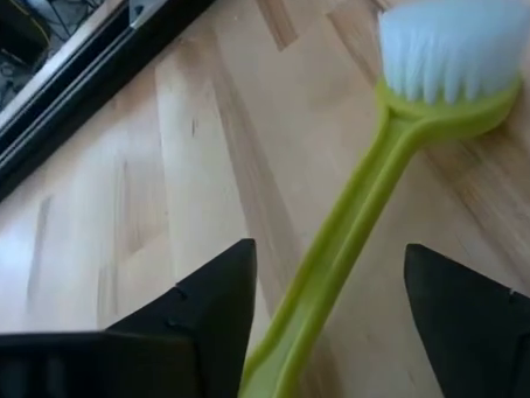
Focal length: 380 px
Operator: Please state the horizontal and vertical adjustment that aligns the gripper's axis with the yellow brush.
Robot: Roughly 3.2 centimeters to the right and 6.0 centimeters up.
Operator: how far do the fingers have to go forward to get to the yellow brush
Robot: About 1.3 centimeters.
